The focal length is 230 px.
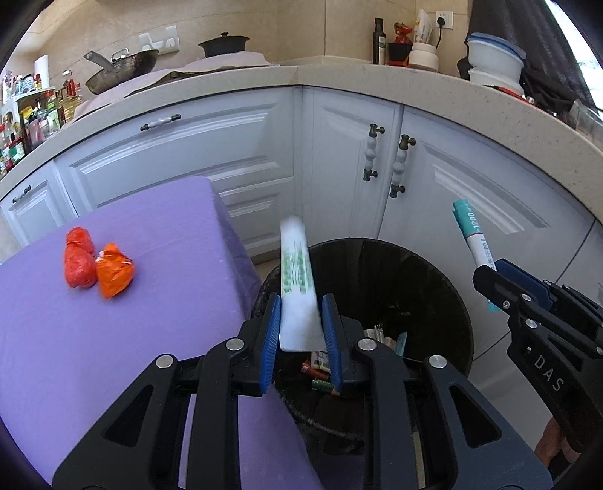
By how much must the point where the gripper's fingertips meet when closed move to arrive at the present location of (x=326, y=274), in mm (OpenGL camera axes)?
(35, -9, -206)

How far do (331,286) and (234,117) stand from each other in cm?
53.7

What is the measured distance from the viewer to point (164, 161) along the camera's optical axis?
1.834 feet

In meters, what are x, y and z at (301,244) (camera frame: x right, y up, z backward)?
(-0.001, 0.000, -0.144)

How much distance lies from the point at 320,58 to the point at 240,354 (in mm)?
859

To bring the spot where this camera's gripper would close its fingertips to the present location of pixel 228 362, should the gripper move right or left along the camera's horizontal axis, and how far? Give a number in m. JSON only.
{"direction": "left", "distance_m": 0.024}

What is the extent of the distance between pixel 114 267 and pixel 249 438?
0.572ft

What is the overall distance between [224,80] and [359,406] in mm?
757

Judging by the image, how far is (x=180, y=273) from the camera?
7.57 inches

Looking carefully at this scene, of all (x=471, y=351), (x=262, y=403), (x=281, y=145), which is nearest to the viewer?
(x=262, y=403)

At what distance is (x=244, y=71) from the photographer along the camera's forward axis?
47.9 cm

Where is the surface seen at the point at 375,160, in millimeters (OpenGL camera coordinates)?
(143, 164, -420)

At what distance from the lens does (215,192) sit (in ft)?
1.07

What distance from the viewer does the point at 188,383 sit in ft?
0.20

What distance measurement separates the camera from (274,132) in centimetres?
65.3

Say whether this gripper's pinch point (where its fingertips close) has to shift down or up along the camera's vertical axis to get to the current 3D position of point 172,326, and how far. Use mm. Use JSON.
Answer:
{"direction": "down", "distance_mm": 29}

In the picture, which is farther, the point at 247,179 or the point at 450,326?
the point at 247,179

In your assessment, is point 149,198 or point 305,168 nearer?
point 149,198

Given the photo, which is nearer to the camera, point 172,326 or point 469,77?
point 172,326

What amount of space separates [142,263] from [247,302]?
122mm

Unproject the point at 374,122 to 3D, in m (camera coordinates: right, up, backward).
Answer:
(0.138, 0.233, -0.389)

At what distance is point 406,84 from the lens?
0.26 metres

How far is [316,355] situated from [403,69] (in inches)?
18.34

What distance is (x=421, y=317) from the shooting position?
31.4 centimetres

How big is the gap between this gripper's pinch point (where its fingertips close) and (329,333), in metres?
0.04

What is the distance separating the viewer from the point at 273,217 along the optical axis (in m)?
0.86

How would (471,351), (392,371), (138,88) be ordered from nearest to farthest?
(392,371) → (471,351) → (138,88)
